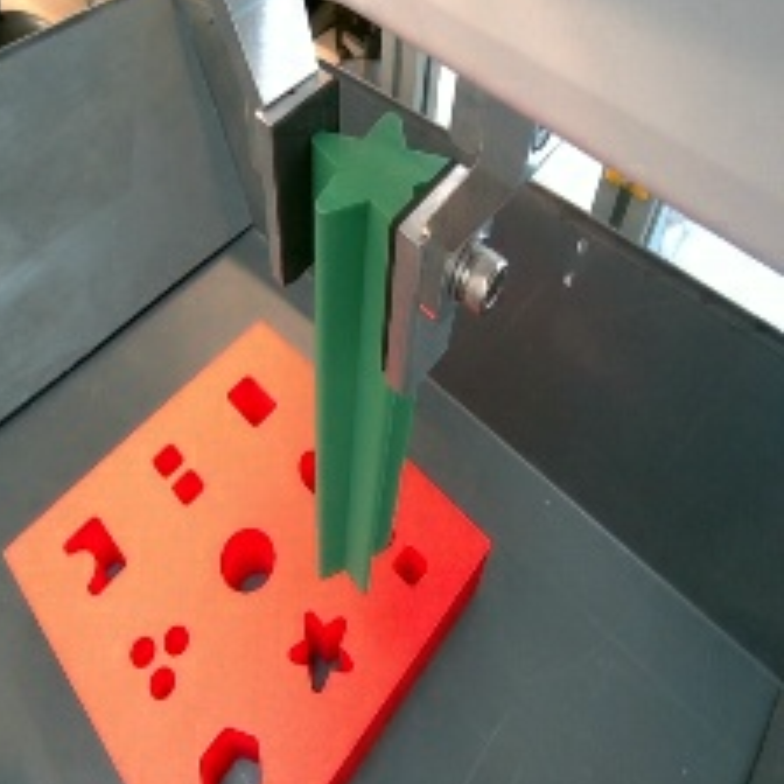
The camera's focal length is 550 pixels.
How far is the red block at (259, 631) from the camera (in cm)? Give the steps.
True span ≈ 23.0 cm
Opposite edges: (96, 469), (369, 741)
Span in pixels = sqrt((369 - 96)^2 + (741 - 469)^2) = 385 px
Depth = focal length * true span / span in pixels = 550 * 23.0 / 385 = 32.9 cm
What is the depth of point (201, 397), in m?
0.417
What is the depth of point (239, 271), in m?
0.562
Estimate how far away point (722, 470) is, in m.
0.338
